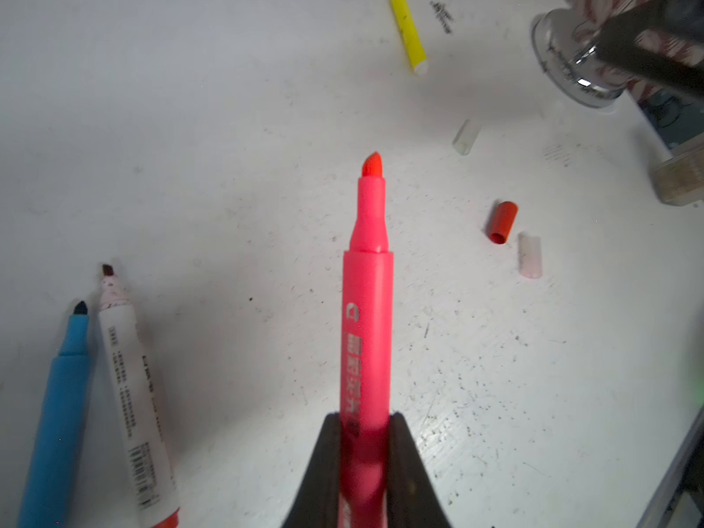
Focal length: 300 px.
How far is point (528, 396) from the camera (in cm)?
23.9
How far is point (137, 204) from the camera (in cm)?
18.8
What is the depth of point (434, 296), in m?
0.239
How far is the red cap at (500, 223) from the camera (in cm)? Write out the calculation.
Real span ≈ 3.9 cm
Opposite edges: (494, 242), (509, 201)
Span in the image = sqrt((509 - 494)^2 + (242 - 201)^2) = 44 px
Depth = focal length * real span / span in the image = 300 * 3.9 / 44 = 26.6 cm
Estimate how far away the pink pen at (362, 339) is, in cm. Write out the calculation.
Real span ≈ 1.3 cm
Opposite edges: (342, 339), (390, 340)
Span in the image = sqrt((390 - 342)^2 + (340 - 339)^2) = 48 px
Depth = focal length * real span / span in the image = 300 * 1.3 / 48 = 8.1 cm
